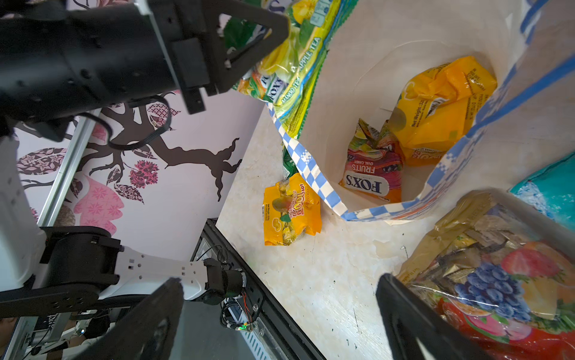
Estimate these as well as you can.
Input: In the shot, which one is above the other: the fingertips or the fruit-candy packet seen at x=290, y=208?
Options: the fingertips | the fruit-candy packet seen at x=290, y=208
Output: the fruit-candy packet seen at x=290, y=208
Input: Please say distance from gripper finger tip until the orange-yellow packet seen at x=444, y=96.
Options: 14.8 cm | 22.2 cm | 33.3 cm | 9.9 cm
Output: 33.3 cm
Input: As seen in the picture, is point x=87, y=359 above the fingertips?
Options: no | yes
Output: no
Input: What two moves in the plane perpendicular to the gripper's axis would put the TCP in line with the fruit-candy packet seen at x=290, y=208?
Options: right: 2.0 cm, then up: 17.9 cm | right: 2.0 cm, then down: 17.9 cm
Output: right: 2.0 cm, then down: 17.9 cm
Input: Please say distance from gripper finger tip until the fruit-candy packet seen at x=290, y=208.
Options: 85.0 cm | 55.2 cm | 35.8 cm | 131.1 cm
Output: 35.8 cm
